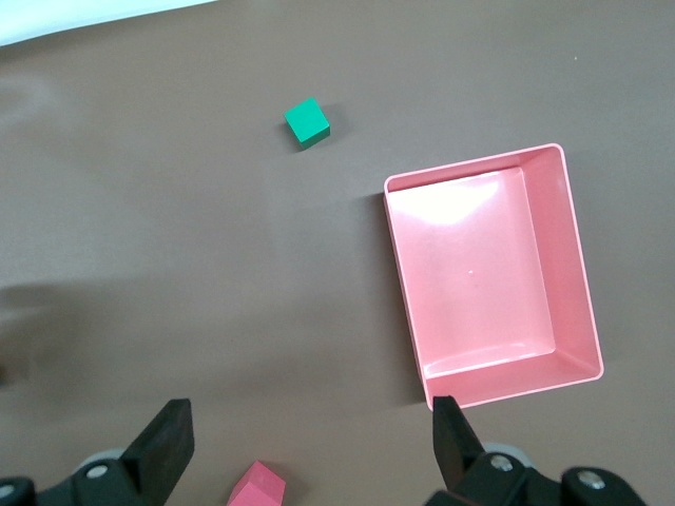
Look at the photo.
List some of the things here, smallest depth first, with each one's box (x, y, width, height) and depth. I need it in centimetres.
- green cube: [285, 97, 45, 52], 58.4 cm
- pink plastic bin: [385, 144, 218, 263], 63.7 cm

